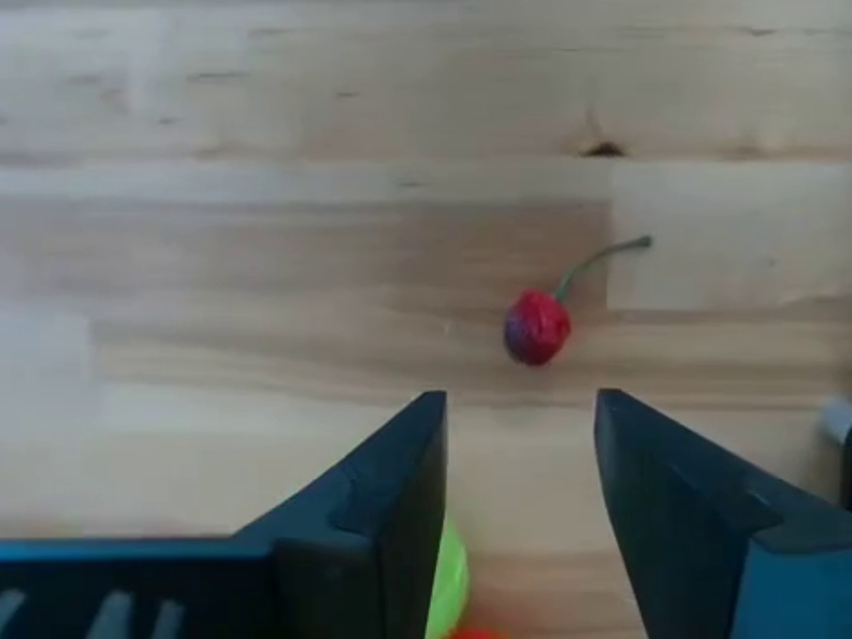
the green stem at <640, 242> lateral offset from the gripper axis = 40mm right
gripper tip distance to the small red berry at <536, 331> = 68mm
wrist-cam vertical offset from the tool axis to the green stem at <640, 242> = 13mm up
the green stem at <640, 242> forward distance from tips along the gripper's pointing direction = 81mm
